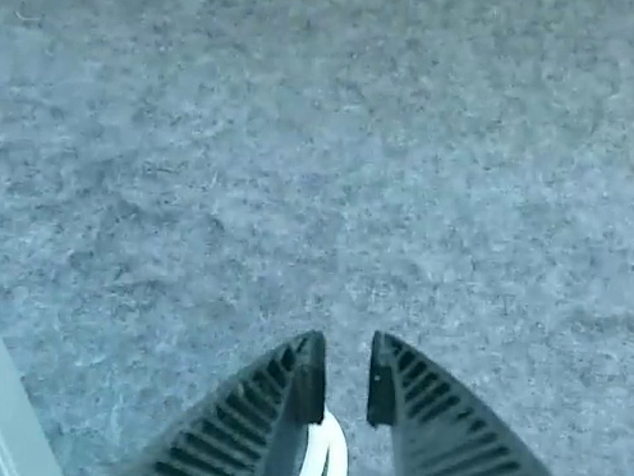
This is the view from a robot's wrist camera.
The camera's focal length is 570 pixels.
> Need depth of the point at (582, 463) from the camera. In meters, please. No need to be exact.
0.17 m
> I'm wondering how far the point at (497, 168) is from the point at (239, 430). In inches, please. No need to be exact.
6 in
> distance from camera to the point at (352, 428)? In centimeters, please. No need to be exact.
18 cm
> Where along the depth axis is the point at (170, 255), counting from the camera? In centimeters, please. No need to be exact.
21 cm
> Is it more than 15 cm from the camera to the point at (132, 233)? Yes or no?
Yes
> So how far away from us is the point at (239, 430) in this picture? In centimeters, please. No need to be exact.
10 cm
